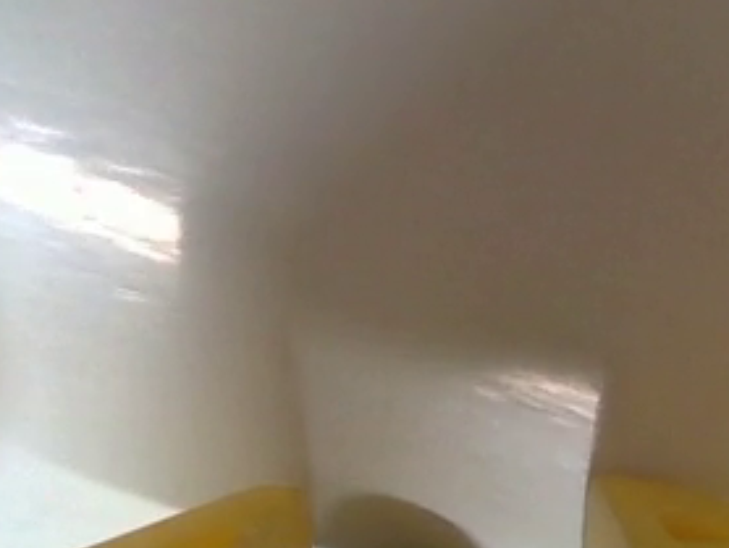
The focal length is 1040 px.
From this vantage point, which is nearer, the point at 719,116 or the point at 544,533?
the point at 719,116

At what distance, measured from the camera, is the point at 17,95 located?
3.28 inches

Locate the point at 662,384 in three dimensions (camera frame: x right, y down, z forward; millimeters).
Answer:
(25, 9, 86)

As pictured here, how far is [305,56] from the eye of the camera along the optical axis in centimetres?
7.7

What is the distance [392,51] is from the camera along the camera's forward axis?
0.249 ft

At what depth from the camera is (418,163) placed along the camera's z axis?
8.0 cm

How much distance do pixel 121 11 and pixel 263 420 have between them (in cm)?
3.8

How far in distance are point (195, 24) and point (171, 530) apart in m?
0.039

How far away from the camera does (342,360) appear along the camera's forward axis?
91 mm

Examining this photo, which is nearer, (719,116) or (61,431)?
(719,116)

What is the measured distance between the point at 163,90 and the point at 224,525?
0.113 ft

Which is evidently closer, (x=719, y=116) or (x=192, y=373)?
(x=719, y=116)

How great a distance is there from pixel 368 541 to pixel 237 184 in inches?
1.48

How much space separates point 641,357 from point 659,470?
12mm

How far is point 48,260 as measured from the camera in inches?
3.57

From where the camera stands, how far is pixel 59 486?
104 millimetres

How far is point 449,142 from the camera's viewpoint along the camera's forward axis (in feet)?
0.258

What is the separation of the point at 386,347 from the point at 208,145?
23mm

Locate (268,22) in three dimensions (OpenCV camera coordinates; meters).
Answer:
(-0.007, -0.019, 0.076)

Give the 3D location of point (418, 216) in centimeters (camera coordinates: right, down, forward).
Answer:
(0.4, -0.5, 8.2)

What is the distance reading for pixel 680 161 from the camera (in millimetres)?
76
